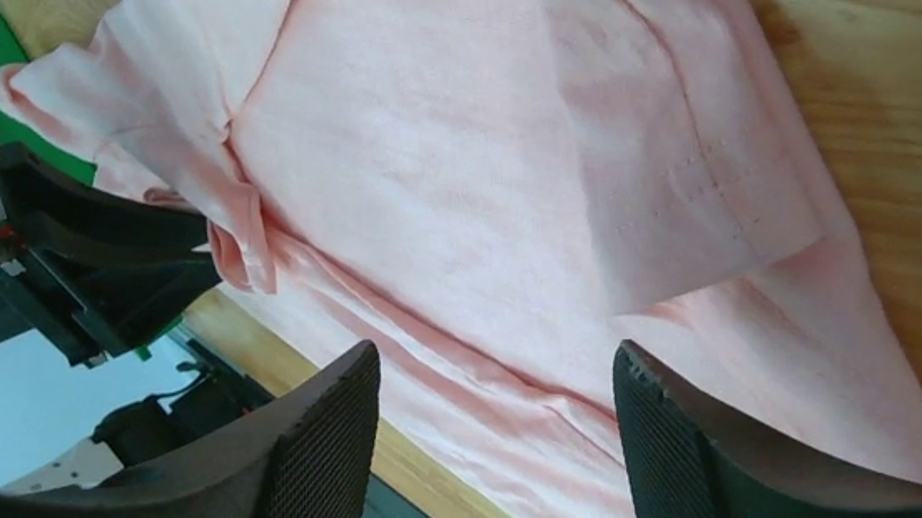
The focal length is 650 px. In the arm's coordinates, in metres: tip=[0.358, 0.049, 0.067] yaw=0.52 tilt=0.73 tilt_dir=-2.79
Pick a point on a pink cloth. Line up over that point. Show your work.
Pink cloth: at (478, 112)
Where the gripper would land: (628, 243)
Gap right in the picture ≈ -0.054 m
Gap up in the picture ≈ 0.021 m
Picture right, in the arm's axes = (cos(yaw), sin(yaw)) = (cos(0.52), sin(0.52)) = (0.868, 0.497)
Picture up, in the arm's axes = (-sin(yaw), cos(yaw)) = (-0.497, 0.868)
Move = gap right × picture right + gap up × picture up = -0.054 × (0.868, 0.497) + 0.021 × (-0.497, 0.868) = (-0.057, -0.009) m
Target = tip + move = (0.358, 0.049) + (-0.057, -0.009) = (0.301, 0.040) m
Length of the move = √((-0.057)² + (-0.009)²) = 0.058 m
Lined up before moving (within 0.02 m)? 0.058 ≥ 0.02, so no
